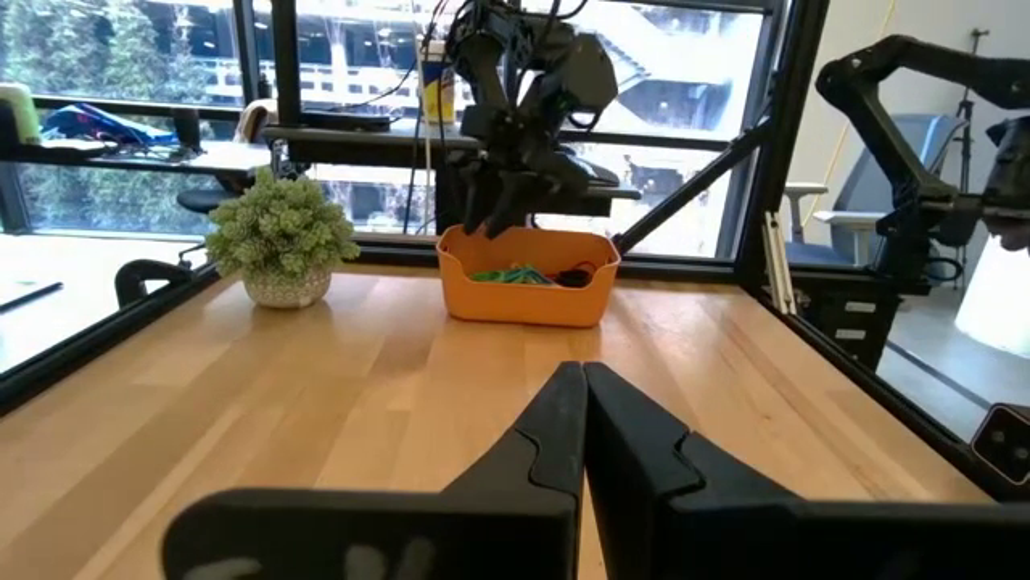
8 cm of clearance, enough for the shallow rectangular orange bin at (552, 250)? Answer yes or no.
Answer: No
Distance of the dark strip at (906, 355) from the lens?
Answer: 265 cm
